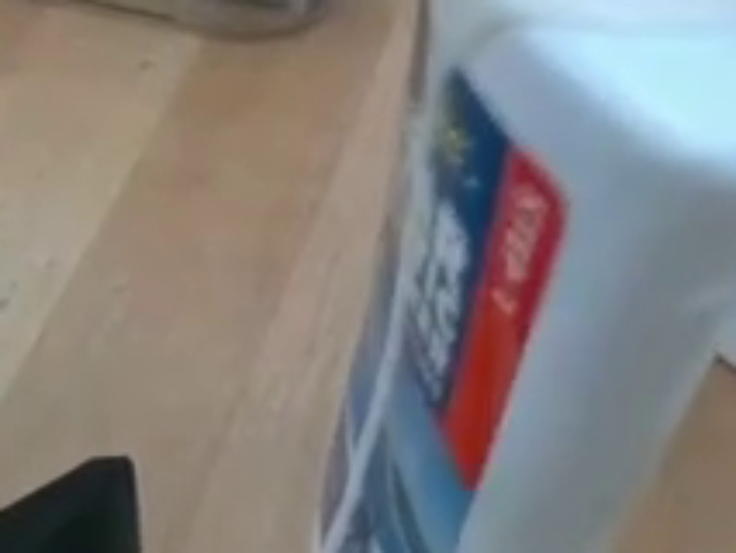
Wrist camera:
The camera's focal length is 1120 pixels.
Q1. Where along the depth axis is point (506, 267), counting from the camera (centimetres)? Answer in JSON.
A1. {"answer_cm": 10.9}

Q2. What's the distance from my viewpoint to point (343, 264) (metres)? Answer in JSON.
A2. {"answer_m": 0.267}

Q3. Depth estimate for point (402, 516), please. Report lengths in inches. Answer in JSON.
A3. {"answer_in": 5.8}

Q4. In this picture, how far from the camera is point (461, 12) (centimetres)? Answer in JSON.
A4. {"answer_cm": 10.1}

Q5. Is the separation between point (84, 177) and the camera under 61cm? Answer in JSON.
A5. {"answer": true}

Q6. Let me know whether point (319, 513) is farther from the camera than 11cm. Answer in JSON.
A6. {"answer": true}

